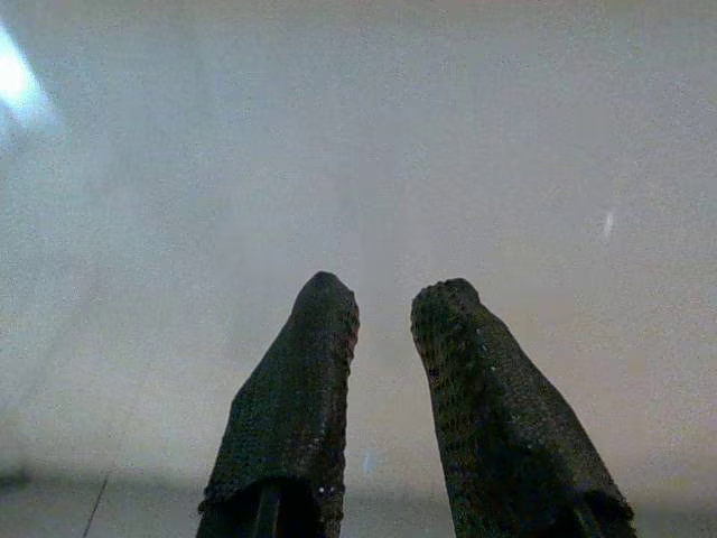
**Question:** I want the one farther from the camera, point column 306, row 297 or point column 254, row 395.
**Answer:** The more distant is point column 306, row 297.

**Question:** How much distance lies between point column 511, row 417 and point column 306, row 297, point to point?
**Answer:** Roughly 45 millimeters.

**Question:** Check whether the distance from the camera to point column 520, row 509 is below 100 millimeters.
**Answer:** Yep

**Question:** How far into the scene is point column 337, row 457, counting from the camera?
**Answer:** It's 63 millimeters away.

